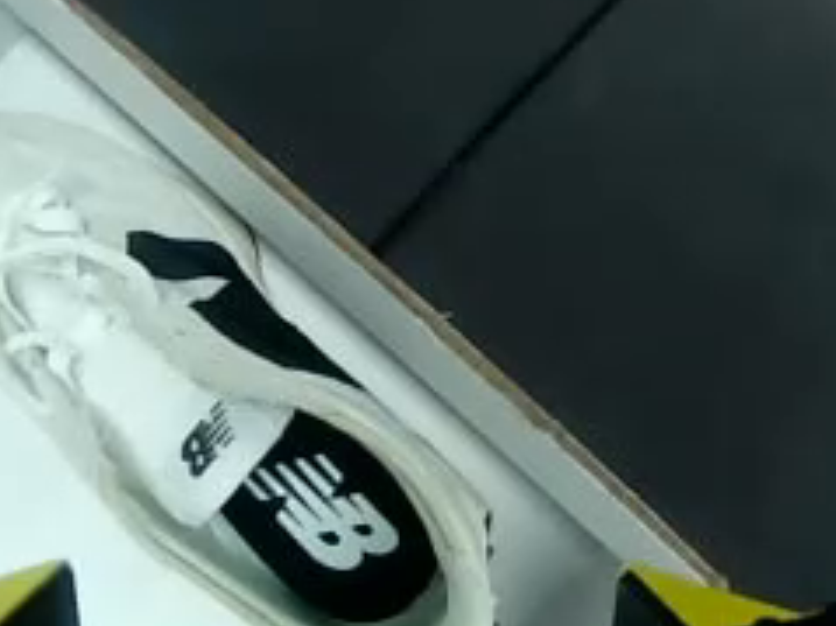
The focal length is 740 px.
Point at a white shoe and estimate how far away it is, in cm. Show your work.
Pixel: (246, 459)
Edge pixels: (102, 495), (294, 326)
Apparent size = √((294 - 102)² + (495 - 326)²) = 256 px
Real size ≈ 8.3 cm
Depth = focal length · real size / apparent size = 740 · 8.3 / 256 = 24.0 cm
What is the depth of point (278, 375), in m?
0.222
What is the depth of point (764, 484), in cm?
30.7
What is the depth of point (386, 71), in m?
0.328
